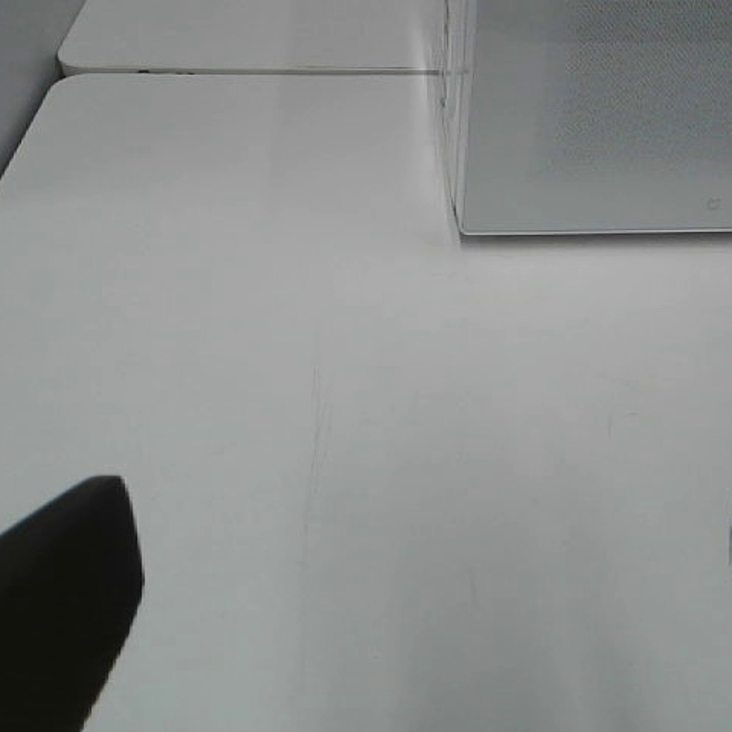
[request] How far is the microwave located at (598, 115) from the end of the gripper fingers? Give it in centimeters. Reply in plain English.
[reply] The distance separating the microwave from the fingertips is 38.8 cm.
